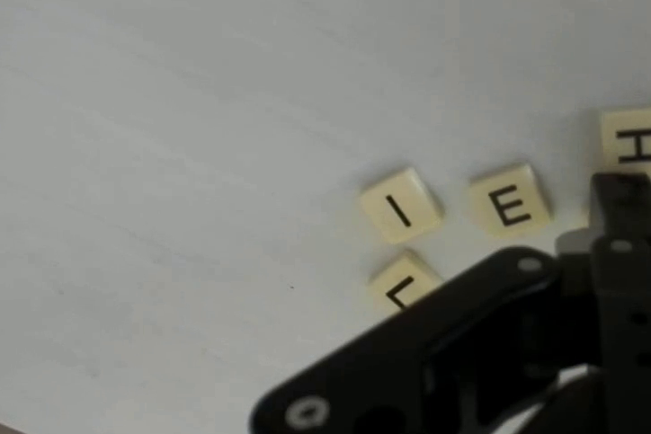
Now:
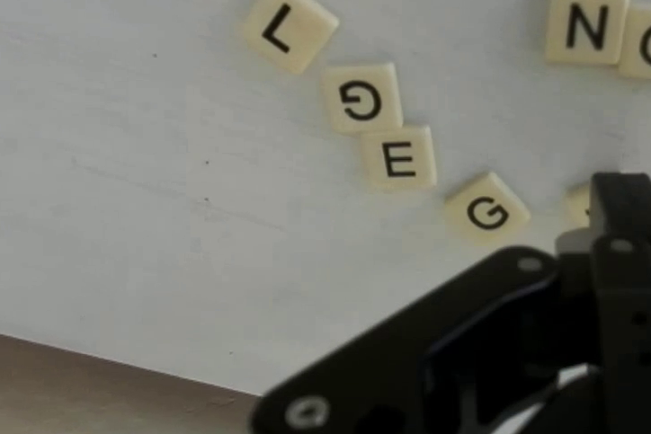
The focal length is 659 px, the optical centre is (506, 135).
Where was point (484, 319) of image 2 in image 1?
on the gripper
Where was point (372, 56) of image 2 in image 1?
hidden
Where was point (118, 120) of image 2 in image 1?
[248, 327]
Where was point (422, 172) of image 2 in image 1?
hidden
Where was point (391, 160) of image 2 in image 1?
hidden
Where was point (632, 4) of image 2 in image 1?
out of view
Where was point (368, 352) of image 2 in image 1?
on the gripper
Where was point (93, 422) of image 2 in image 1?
out of view
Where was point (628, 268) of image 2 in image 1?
on the gripper
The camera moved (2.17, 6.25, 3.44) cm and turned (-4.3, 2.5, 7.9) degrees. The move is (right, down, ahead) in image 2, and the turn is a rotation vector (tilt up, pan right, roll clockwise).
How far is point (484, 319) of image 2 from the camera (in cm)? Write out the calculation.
Match in image 1: it moves with the camera, so can't triangulate
Depth by eye ≈ 10.5 cm
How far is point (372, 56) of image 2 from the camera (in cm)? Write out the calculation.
Match in image 1: hidden, so can't triangulate
Depth by eye ≈ 17.0 cm
